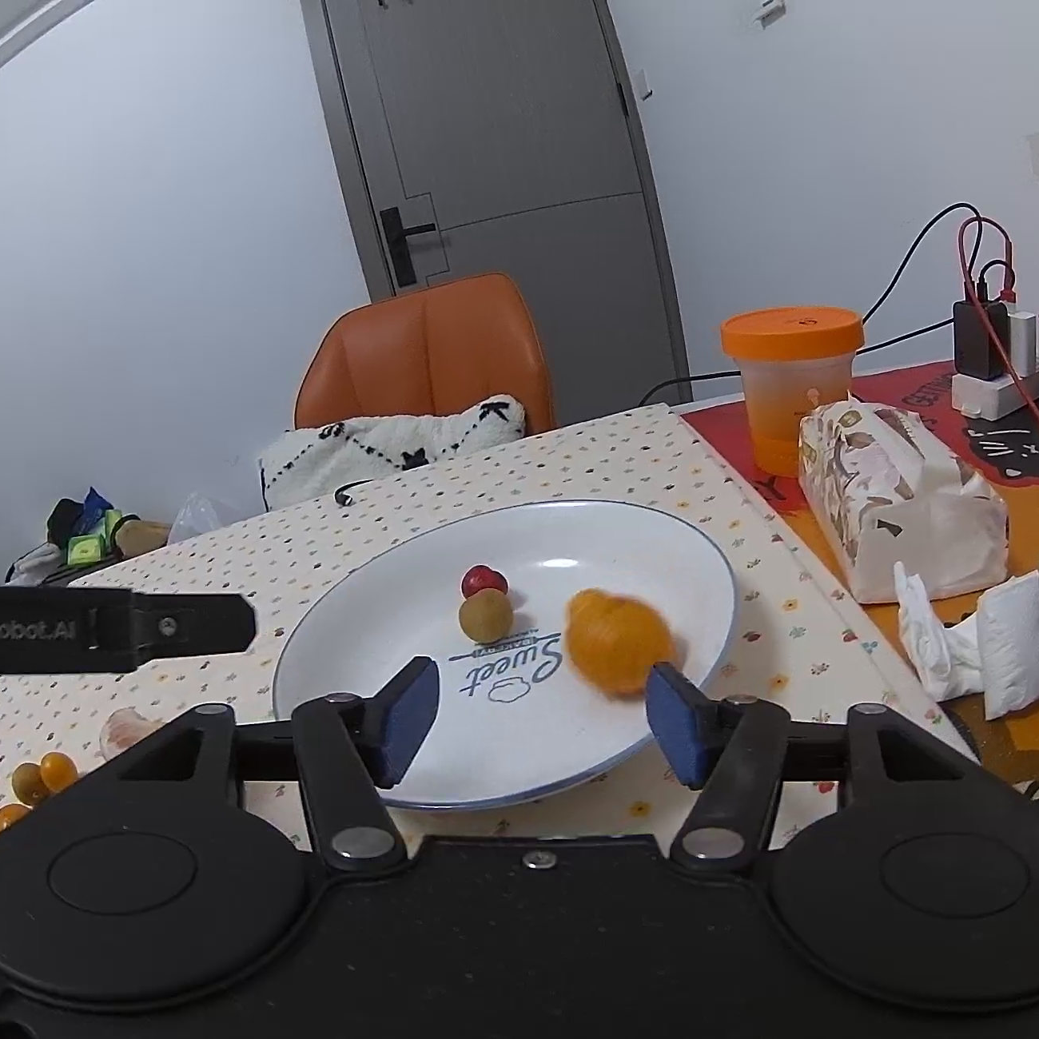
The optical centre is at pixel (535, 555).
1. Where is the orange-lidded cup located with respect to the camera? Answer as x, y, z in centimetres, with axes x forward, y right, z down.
34.0, 16.0, -10.8
